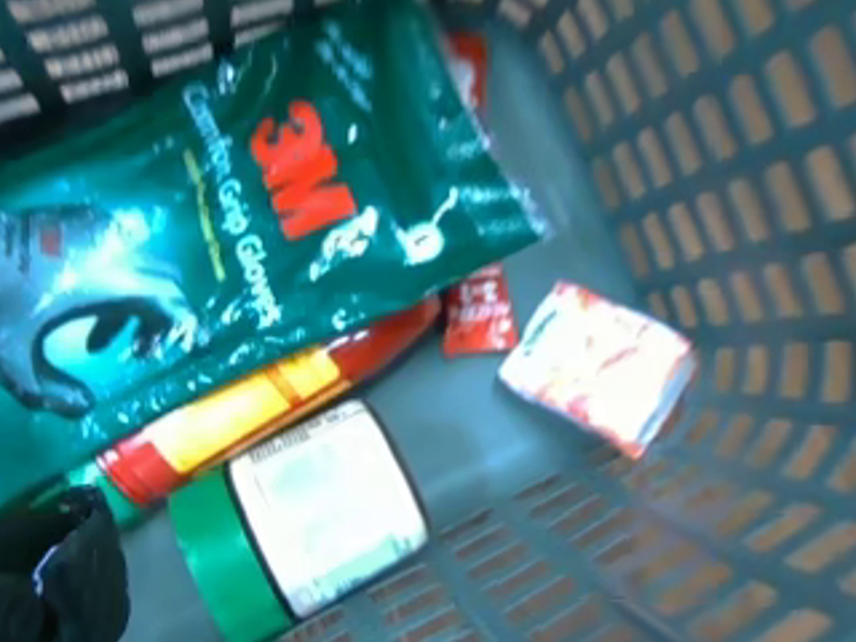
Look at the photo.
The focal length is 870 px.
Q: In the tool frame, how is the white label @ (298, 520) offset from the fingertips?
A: left: 9.0cm, then down: 16.6cm, then forward: 17.0cm
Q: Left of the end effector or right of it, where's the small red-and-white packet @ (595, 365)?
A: right
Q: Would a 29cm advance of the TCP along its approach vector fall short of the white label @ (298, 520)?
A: no
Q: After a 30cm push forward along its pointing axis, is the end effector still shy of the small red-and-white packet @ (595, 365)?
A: no
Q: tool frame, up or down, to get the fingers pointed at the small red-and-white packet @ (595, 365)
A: down
